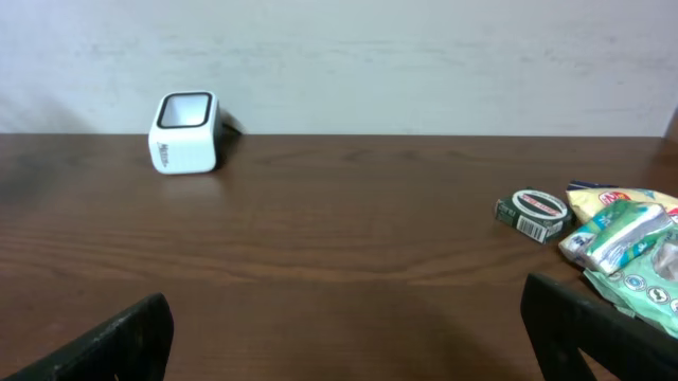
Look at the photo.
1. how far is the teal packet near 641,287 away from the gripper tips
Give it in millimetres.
304
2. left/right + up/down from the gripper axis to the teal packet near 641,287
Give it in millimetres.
242 right, 113 down
